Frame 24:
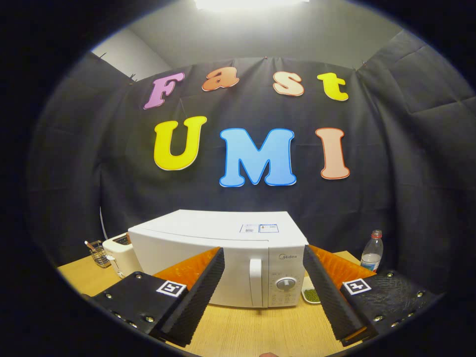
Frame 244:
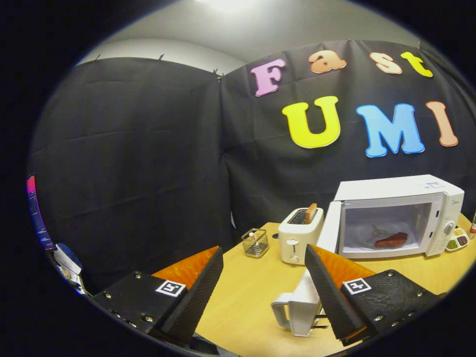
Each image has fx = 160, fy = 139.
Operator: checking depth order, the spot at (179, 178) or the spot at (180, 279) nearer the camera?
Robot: The spot at (180, 279)
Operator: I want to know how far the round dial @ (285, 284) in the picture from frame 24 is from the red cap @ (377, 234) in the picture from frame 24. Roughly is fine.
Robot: 249 millimetres
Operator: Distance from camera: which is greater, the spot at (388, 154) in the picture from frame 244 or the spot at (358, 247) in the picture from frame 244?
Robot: The spot at (388, 154) in the picture from frame 244
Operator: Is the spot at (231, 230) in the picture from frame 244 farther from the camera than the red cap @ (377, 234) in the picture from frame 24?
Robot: Yes
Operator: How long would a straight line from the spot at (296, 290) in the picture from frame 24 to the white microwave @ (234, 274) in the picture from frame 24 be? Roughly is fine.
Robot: 130 millimetres
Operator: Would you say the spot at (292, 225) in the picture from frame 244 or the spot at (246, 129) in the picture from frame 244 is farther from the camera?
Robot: The spot at (246, 129) in the picture from frame 244
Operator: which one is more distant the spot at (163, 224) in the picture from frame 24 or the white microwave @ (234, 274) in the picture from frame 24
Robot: The spot at (163, 224) in the picture from frame 24
